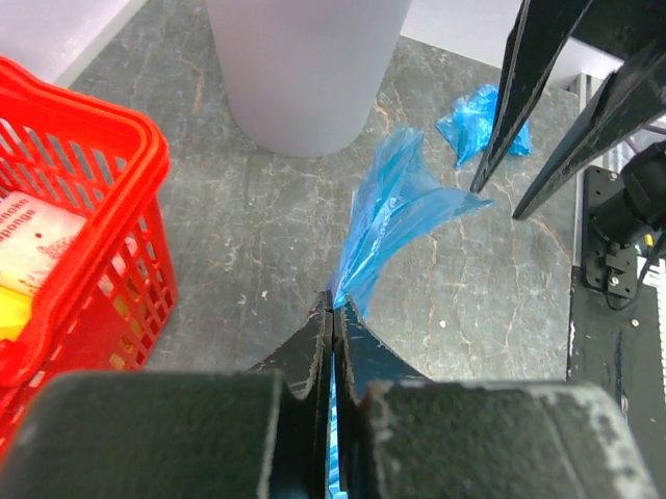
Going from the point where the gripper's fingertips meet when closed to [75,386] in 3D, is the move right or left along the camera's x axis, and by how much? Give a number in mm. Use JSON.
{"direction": "left", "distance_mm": 20}

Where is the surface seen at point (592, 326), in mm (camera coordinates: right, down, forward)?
(306, 92, 487)

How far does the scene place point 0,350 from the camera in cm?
17.4

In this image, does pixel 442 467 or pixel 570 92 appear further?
pixel 570 92

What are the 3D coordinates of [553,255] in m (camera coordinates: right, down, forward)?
(0.278, 0.006, 0.527)

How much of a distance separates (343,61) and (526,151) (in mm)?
317

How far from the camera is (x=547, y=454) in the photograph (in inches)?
1.17

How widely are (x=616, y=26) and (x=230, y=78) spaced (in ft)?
1.327

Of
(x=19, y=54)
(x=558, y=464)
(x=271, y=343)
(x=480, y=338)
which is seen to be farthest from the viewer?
(x=19, y=54)

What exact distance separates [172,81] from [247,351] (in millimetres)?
394

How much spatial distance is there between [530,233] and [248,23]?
41.8 cm

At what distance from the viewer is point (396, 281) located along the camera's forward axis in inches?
18.90

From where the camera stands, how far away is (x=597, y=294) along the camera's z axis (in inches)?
19.99

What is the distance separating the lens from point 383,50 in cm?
42.0

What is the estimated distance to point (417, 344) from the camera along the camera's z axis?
0.451m

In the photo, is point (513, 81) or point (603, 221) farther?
point (603, 221)

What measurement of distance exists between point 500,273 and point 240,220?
1.059ft

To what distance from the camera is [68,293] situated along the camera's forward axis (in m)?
0.192

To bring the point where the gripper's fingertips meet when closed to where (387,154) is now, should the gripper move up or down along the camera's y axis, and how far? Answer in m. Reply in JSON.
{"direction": "up", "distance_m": 0.061}

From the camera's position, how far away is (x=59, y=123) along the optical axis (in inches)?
9.76

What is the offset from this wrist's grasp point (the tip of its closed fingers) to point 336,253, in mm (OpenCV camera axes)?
(-1, -17, 335)

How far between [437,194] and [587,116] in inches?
2.61

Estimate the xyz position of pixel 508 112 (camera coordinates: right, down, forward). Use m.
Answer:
(0.066, -0.054, 0.157)

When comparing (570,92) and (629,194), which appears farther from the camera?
(570,92)

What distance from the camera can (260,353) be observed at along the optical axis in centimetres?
42.3

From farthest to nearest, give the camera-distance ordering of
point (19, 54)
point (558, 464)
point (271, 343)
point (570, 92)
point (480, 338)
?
1. point (570, 92)
2. point (19, 54)
3. point (480, 338)
4. point (271, 343)
5. point (558, 464)

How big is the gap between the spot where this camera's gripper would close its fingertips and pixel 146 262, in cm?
20.8
